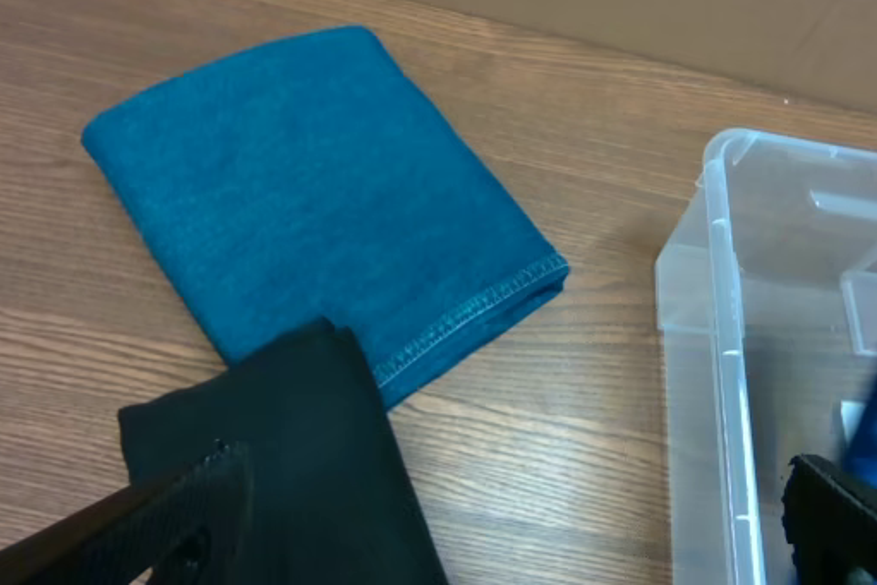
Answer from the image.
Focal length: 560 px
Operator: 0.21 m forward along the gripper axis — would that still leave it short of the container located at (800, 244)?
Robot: yep
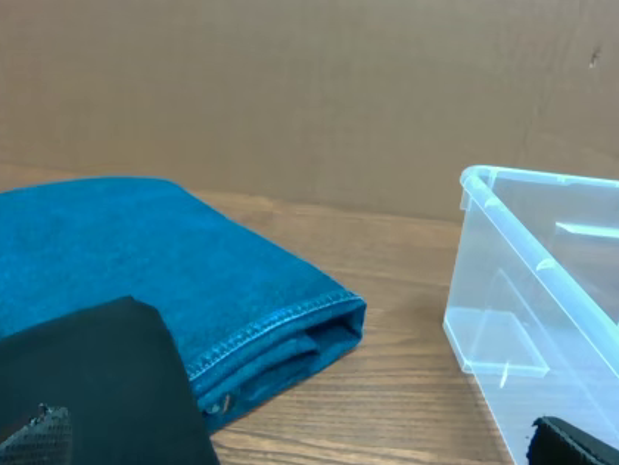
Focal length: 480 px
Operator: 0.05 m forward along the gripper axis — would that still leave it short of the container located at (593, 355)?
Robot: yep
